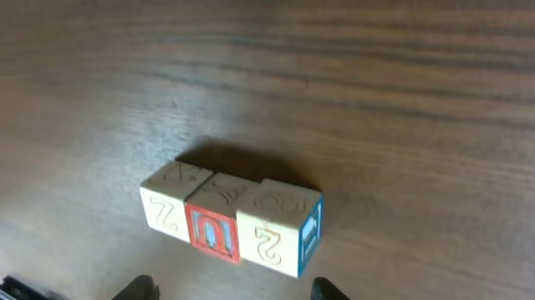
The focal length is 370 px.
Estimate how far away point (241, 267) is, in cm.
23.5
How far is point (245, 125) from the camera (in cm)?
17.9
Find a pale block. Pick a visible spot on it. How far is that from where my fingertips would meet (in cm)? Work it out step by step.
Where the fingertips would meet: at (229, 295), depth ≈ 9.5 cm
Pale block: at (177, 180), depth ≈ 19.8 cm
Ahead = object depth - fingertip depth = 19.8 - 9.5 = 10.3 cm
Right of the fingertips ≈ -2.8 cm
Down from the fingertips ≈ -2.4 cm
Straight-line distance = √(ahead² + right² + down²) = √(10.3² + (-2.8)² + (-2.4)²) = 10.9 cm
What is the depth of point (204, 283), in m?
0.27
